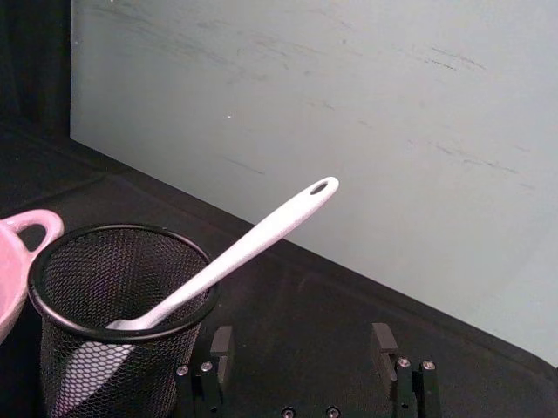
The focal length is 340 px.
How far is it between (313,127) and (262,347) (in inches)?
19.42

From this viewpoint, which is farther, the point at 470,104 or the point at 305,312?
the point at 470,104

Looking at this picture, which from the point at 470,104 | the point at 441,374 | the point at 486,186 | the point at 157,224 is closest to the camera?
the point at 441,374

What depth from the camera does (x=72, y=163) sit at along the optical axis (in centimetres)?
44.0

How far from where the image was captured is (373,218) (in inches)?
28.17

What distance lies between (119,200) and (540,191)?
2.233 ft

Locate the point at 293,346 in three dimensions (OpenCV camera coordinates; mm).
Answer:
(13, 121, 303)

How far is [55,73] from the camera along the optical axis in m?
0.774

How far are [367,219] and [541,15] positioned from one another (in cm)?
43.2

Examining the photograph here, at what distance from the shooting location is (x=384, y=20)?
585 millimetres

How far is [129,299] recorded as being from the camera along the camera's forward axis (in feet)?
0.751

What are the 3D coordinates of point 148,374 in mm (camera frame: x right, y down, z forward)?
(-63, 80, 165)

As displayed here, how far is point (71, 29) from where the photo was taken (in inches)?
29.84

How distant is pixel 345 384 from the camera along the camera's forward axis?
0.930 feet

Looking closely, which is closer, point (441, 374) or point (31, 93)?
point (441, 374)

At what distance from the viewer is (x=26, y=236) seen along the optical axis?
319 millimetres

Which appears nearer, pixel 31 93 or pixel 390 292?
pixel 390 292

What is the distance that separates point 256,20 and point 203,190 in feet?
1.257

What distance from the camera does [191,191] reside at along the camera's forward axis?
0.832 meters

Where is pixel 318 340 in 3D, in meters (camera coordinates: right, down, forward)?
(0.037, 0.121, 0.317)

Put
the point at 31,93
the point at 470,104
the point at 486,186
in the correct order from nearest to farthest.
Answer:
the point at 470,104 < the point at 486,186 < the point at 31,93

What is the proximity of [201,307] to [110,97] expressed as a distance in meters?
0.799

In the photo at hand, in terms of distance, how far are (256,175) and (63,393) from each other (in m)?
0.624
